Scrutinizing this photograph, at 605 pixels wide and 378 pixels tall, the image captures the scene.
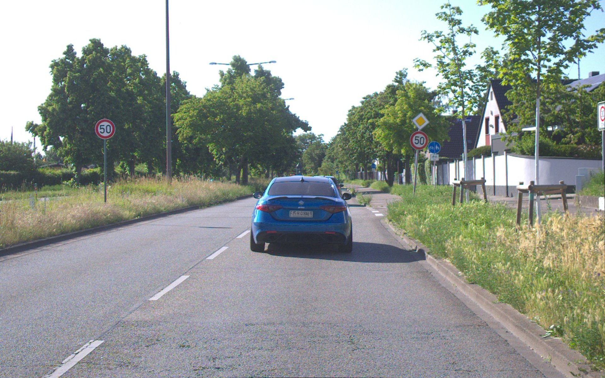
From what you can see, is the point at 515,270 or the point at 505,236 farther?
the point at 505,236

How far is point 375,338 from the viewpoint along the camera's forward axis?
998cm

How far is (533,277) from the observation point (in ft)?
37.7

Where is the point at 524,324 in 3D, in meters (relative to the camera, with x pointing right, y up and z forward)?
(2.13, -1.32, 10.28)

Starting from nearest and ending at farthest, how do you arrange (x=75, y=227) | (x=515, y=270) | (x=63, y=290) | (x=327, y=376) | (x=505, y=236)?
(x=327, y=376) → (x=515, y=270) → (x=63, y=290) → (x=505, y=236) → (x=75, y=227)

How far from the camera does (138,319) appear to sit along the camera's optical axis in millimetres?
10815

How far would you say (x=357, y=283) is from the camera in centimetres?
1487

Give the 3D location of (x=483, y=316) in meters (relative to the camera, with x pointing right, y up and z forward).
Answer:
(1.97, -1.40, 11.62)

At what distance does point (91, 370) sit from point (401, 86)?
236 ft

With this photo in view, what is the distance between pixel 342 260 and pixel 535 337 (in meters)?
9.05

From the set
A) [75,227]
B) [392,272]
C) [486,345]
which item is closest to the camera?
[486,345]

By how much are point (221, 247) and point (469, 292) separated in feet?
26.4

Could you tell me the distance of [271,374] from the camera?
830 cm

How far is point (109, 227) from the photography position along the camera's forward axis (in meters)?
27.4

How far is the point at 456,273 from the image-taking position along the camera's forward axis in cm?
1540

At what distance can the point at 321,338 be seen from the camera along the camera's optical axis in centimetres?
997

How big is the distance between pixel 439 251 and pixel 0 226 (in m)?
8.12

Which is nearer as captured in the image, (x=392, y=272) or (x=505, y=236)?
(x=505, y=236)

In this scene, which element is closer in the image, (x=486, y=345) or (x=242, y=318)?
(x=486, y=345)

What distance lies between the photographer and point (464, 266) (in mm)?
15096

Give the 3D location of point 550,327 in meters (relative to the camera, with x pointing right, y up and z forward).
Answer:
(2.25, -1.27, 9.68)

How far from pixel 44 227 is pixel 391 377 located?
50.9ft

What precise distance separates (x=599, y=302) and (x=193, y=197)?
3490cm
